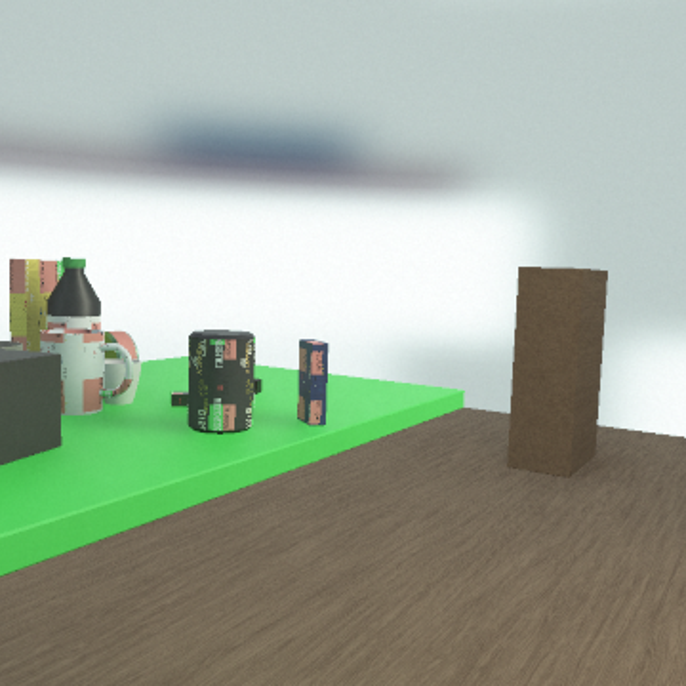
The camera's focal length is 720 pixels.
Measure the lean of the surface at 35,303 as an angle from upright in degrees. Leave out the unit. 0
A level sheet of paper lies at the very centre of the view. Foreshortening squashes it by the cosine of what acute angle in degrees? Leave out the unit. 84
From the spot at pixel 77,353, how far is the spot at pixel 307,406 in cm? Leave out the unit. 28
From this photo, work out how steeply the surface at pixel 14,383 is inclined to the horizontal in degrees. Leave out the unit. 90
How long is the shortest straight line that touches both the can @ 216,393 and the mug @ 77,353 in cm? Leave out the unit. 10
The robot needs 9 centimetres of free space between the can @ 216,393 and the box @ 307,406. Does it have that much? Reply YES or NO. NO
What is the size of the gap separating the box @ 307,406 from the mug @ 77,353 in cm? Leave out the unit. 20
